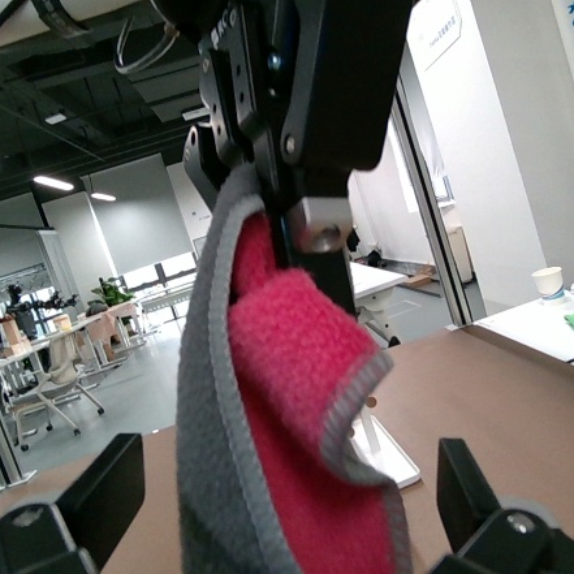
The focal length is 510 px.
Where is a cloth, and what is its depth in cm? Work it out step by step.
Location: (277, 375)
Edges: (179, 377), (391, 365)
Size in the image = sqrt((391 - 179)^2 + (377 - 365)^2) = 212 px
Real size ≈ 6.0 cm
Depth = focal length * real size / size in the image = 510 * 6.0 / 212 = 14.4 cm
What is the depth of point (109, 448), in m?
0.136
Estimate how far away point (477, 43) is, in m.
2.564
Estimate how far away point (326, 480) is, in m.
0.144
